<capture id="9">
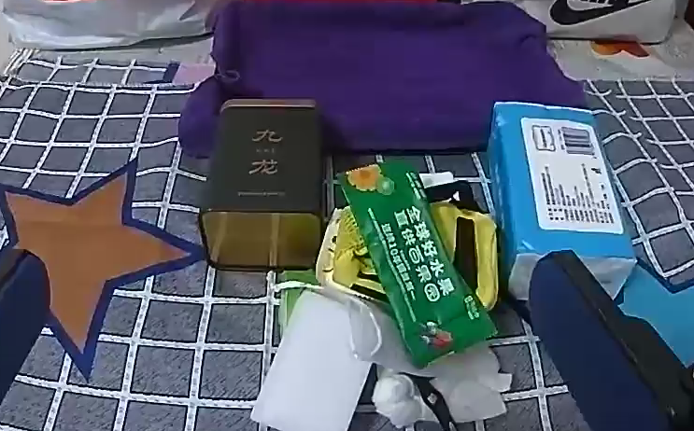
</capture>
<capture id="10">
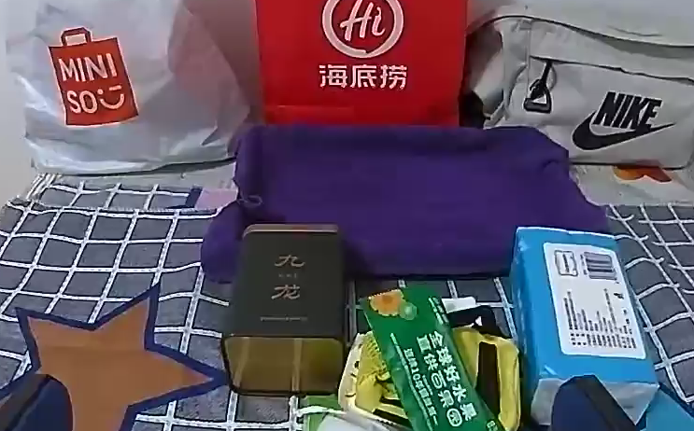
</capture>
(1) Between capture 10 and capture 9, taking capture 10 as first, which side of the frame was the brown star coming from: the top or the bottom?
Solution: the bottom
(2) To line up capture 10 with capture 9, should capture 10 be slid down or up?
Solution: up
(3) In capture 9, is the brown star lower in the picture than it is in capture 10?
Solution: no
